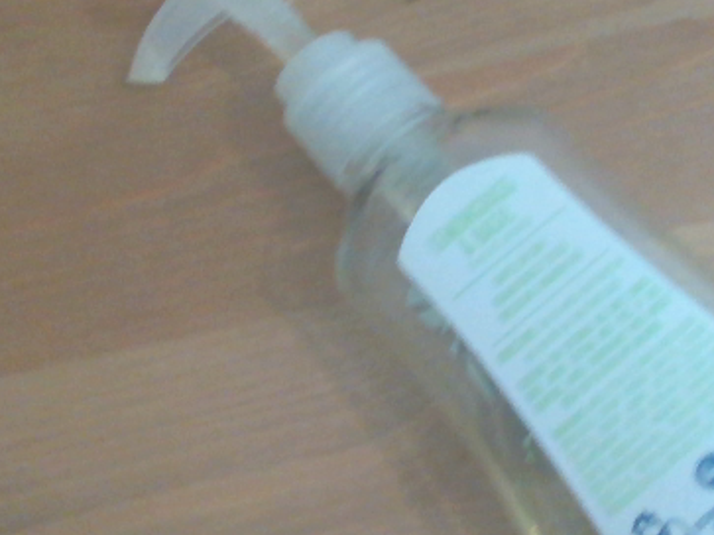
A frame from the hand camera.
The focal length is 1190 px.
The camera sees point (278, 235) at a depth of 257 mm.
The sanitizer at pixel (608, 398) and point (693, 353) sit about 16 mm from each other.
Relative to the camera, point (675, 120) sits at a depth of 252 mm.
